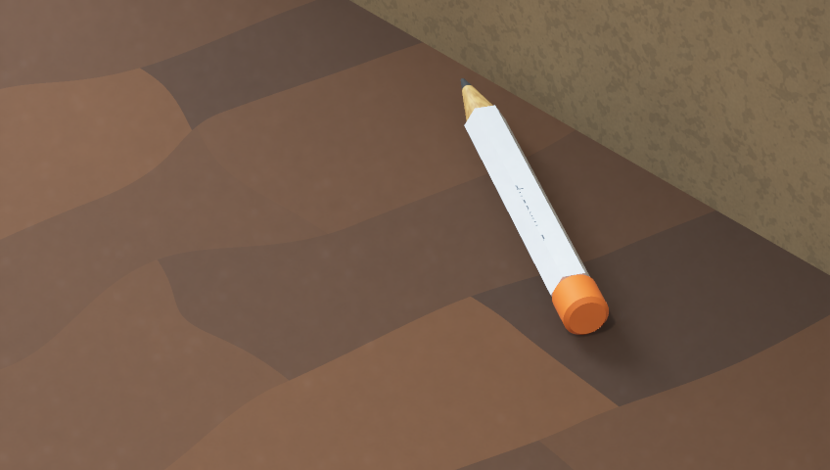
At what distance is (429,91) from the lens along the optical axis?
588mm

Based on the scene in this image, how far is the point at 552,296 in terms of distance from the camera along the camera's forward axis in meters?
0.507

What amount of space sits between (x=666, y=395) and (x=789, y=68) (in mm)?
79

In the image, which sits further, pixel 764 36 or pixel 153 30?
pixel 153 30

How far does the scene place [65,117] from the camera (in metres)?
0.580

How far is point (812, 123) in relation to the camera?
1.660 ft

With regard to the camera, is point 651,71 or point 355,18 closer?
point 651,71

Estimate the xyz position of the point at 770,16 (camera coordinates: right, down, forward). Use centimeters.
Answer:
(7.9, -4.9, 50.2)

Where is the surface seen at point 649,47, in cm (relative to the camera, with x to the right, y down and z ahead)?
(5.6, -4.5, 53.8)

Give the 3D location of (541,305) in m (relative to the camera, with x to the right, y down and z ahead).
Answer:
(0.029, 0.016, 0.515)

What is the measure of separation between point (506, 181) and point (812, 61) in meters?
0.082

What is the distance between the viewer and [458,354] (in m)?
0.500

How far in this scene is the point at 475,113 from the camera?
1.843 ft

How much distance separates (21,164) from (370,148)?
87 millimetres

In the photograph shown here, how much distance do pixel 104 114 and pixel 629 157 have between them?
0.135 m

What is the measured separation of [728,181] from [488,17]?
3.29 inches

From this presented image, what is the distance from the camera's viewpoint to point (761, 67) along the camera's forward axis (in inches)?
20.12

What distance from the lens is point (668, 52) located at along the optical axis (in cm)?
53.3

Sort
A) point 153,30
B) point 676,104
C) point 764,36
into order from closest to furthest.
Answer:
1. point 764,36
2. point 676,104
3. point 153,30

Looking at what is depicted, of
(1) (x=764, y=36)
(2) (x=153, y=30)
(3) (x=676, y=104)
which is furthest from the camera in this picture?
(2) (x=153, y=30)

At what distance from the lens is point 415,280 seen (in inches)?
20.57

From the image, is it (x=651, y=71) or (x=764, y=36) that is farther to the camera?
(x=651, y=71)

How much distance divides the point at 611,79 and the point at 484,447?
0.389 ft
